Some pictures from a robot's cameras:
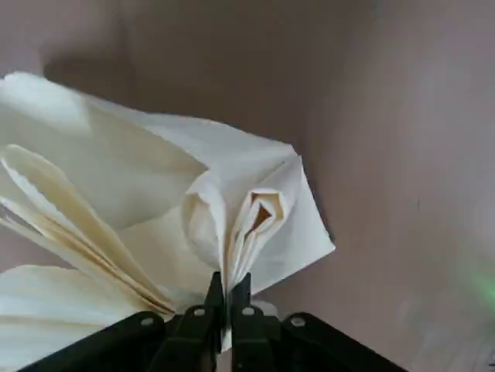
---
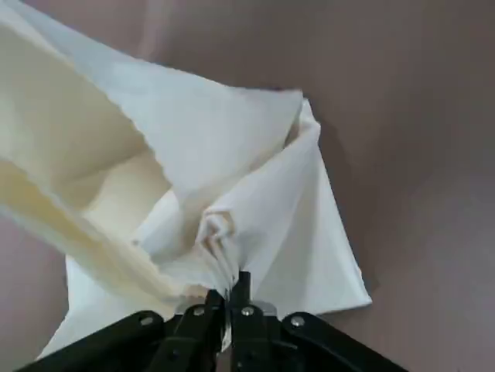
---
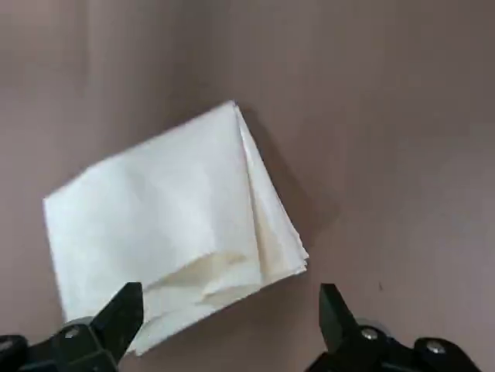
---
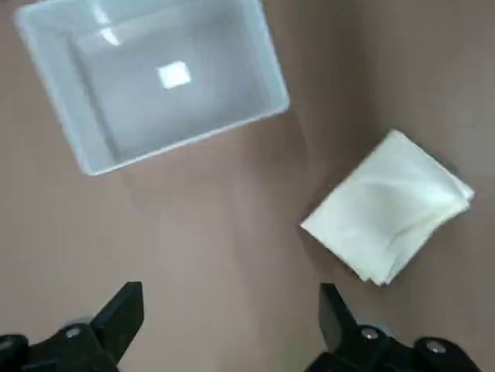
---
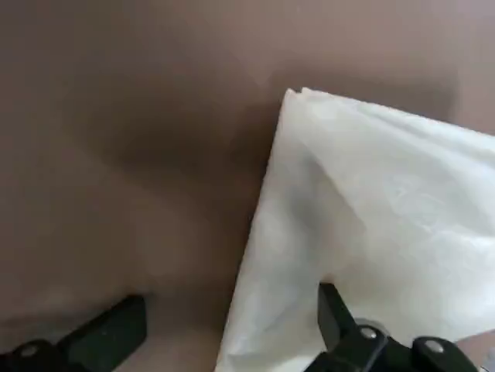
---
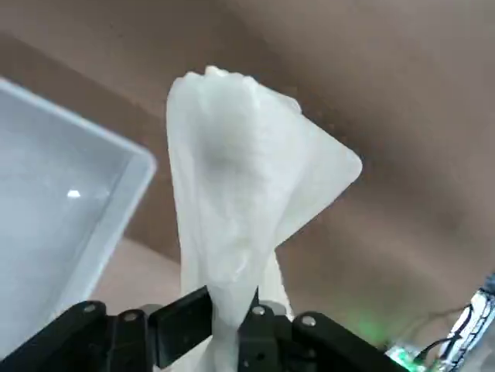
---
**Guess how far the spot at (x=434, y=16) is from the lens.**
0.433 meters

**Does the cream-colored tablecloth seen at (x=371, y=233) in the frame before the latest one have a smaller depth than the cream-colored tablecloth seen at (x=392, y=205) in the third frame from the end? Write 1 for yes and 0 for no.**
1

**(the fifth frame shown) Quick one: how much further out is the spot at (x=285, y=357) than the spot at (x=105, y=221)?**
0.044 meters

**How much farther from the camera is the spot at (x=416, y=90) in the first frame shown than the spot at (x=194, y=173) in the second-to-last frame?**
0.197 meters

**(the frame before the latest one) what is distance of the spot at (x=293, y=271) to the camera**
0.149 meters

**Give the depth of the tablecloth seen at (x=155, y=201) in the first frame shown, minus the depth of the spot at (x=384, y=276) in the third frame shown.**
-0.070 meters

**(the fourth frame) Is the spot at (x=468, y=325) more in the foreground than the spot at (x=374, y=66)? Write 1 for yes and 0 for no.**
0

